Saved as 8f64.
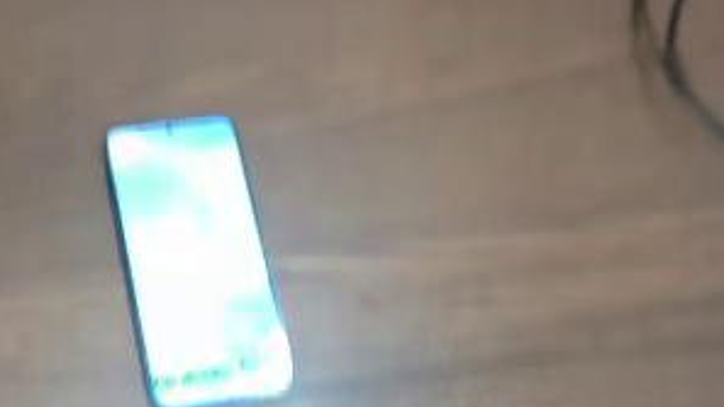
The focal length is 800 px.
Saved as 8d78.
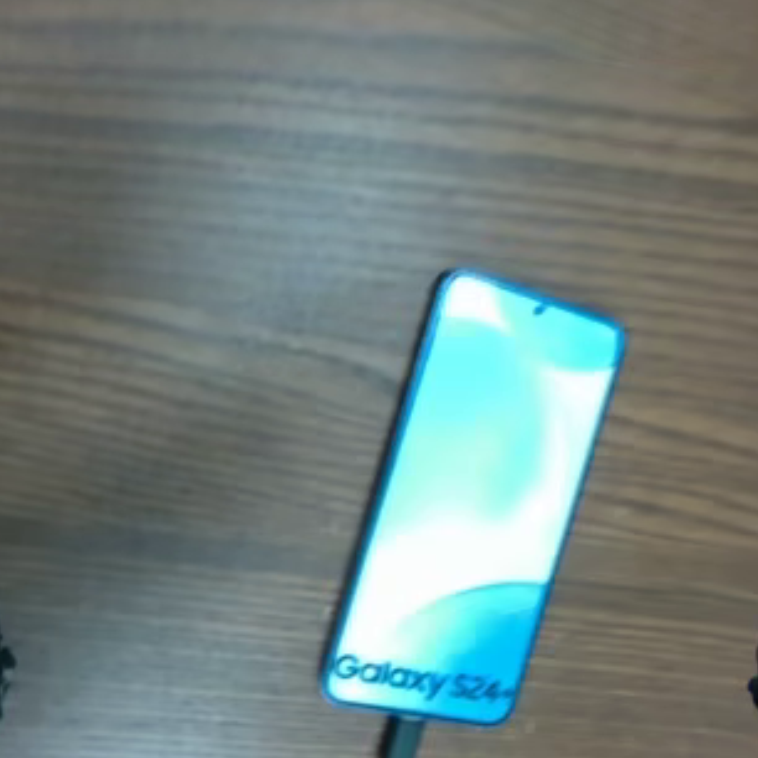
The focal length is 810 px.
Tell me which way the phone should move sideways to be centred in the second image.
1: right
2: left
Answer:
2
